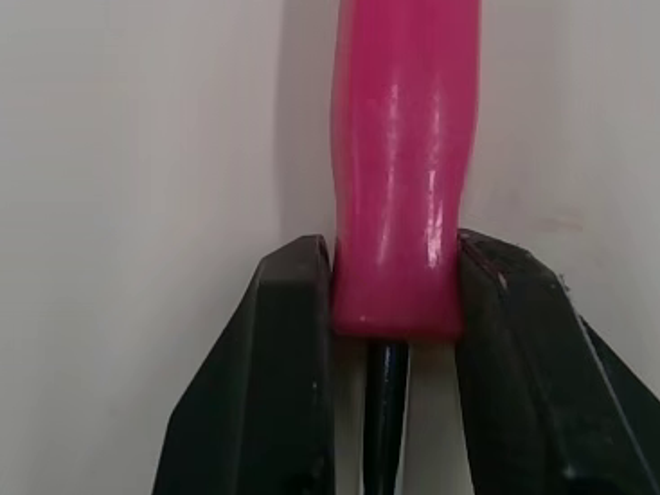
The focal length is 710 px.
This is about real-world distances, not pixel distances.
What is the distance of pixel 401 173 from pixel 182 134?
0.040m

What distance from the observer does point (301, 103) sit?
0.114 metres

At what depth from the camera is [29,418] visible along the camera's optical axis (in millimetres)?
99

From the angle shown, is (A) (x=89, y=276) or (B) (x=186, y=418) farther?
(A) (x=89, y=276)

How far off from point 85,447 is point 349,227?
0.047 m

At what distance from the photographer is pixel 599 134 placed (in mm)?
115

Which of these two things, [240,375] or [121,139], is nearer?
[240,375]

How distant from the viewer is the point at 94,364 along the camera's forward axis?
10.1cm

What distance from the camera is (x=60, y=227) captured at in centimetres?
10.6

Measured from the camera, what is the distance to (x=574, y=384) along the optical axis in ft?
0.214

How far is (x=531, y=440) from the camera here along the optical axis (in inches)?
2.54

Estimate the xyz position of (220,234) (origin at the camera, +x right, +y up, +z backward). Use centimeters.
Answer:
(-1.6, 0.2, -10.7)

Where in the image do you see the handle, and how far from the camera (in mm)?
(407, 62), 91 mm

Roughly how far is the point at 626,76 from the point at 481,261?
0.188 ft

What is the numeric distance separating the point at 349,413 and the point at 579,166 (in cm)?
5.4

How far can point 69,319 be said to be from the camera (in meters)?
0.103

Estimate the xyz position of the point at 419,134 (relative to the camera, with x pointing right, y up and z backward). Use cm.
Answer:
(1.2, 1.5, -9.0)
